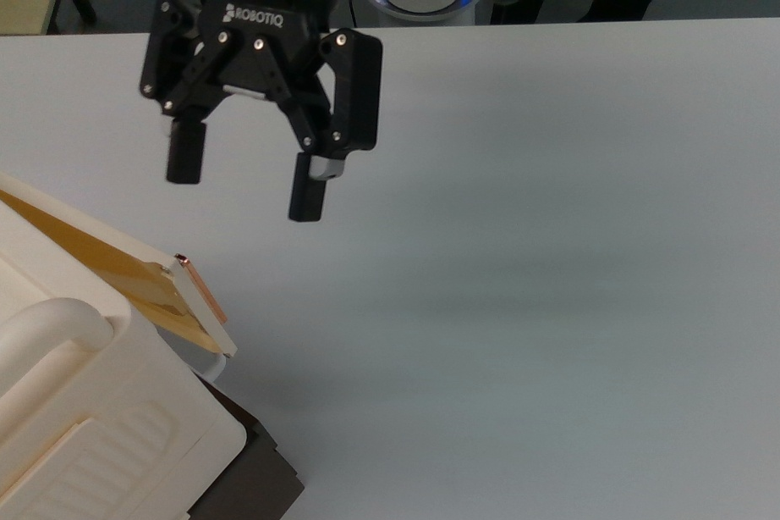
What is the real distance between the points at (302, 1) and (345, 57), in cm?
4.2
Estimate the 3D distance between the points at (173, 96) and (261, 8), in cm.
7.8
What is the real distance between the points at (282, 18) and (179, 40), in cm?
8.1
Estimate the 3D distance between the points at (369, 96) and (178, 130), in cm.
12.3
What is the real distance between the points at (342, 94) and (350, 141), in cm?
2.4
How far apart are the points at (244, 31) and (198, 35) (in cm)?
4.8
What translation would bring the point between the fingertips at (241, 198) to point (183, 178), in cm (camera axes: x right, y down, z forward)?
-3.9, -1.4, 1.1
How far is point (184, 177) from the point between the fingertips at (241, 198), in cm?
4.3
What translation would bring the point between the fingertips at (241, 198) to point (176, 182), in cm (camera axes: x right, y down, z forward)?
-4.1, -1.1, 0.8
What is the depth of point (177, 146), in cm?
44.2
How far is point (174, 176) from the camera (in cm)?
44.6
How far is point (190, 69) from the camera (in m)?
0.422
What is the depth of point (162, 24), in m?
0.432
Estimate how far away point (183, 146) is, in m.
0.446
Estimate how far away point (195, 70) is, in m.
0.421
